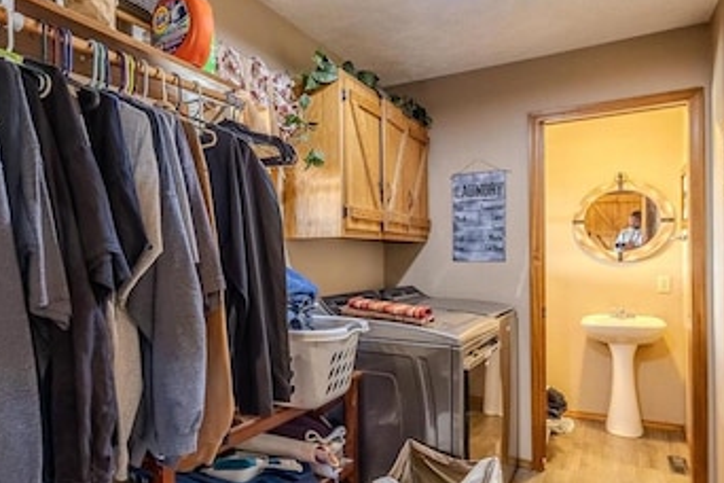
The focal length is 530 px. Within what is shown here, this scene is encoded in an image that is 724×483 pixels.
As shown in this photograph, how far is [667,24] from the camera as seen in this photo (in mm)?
3172

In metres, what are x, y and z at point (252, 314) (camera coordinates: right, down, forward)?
(-0.29, 0.19, 1.32)

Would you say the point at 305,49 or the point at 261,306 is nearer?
the point at 261,306

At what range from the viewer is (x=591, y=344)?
4.54 meters

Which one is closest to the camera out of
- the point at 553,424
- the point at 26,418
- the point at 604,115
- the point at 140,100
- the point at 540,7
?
the point at 26,418

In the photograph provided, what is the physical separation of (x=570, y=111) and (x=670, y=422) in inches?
95.4

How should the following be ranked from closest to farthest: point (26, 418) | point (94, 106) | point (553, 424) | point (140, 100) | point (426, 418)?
point (26, 418) → point (94, 106) → point (140, 100) → point (426, 418) → point (553, 424)

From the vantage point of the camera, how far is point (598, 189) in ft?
14.8

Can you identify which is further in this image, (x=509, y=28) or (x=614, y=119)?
(x=614, y=119)

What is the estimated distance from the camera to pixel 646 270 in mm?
4439

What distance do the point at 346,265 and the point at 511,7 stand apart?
4.91 ft

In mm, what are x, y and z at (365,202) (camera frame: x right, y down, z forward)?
(-20, -188, 2690)

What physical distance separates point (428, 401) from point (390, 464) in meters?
0.34

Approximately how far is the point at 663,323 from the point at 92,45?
413 cm

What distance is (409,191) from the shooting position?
11.0 feet

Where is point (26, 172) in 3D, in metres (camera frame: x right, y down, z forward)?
(-0.53, -0.11, 0.75)

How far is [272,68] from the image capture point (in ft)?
8.08

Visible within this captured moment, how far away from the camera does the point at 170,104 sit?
1417 mm

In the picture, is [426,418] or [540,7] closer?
[426,418]

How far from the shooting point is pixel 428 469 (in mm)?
2197

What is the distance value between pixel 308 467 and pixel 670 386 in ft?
11.1

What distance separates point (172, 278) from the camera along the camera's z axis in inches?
39.5

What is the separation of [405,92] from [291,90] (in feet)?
4.81
